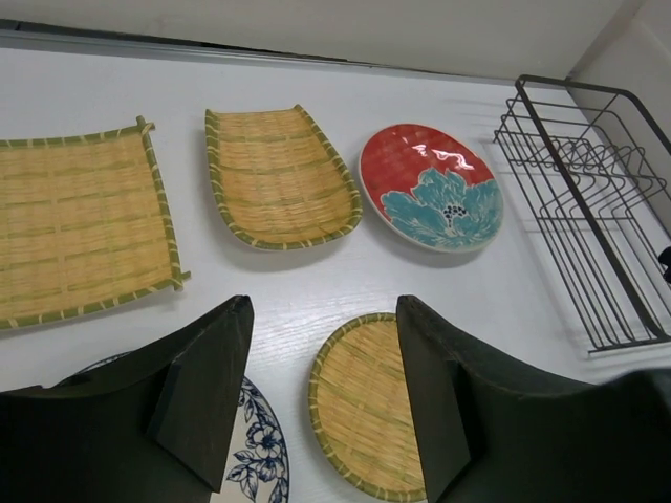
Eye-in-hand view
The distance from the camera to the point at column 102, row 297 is 379 millimeters.
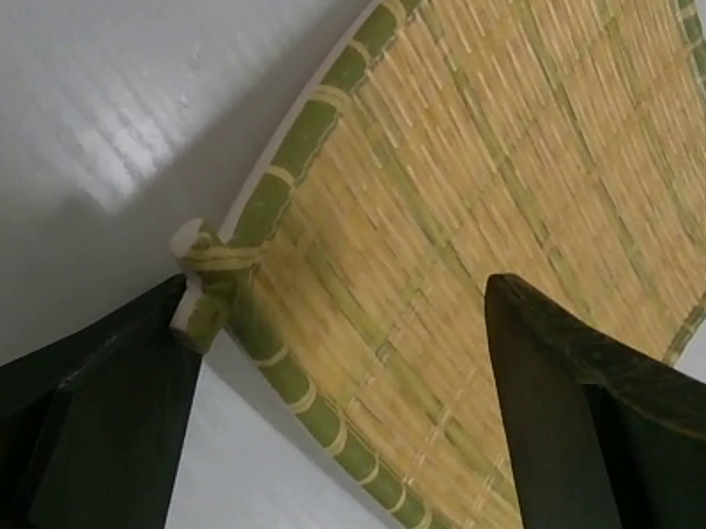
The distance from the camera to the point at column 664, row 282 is 270 millimeters.
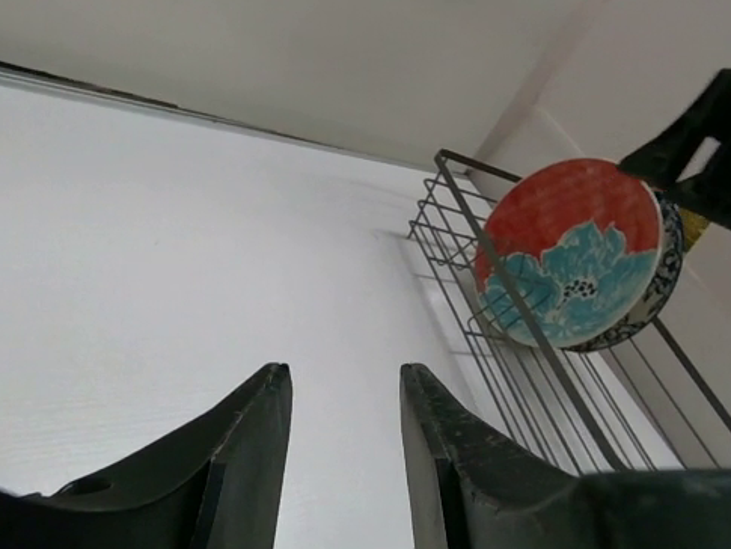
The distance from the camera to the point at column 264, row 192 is 628 millimeters.
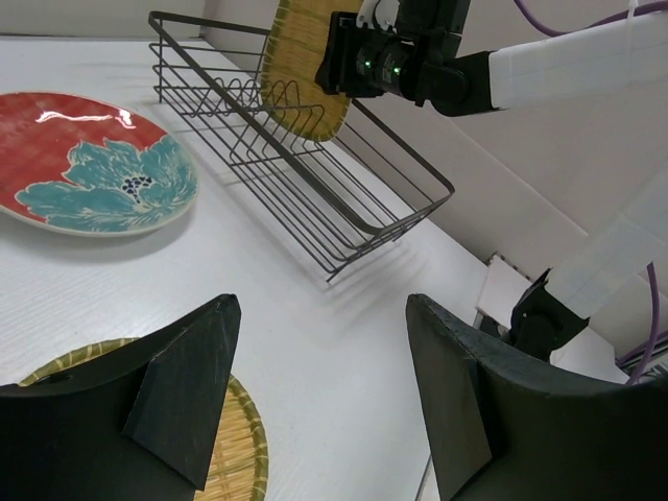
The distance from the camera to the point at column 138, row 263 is 382 millimeters.
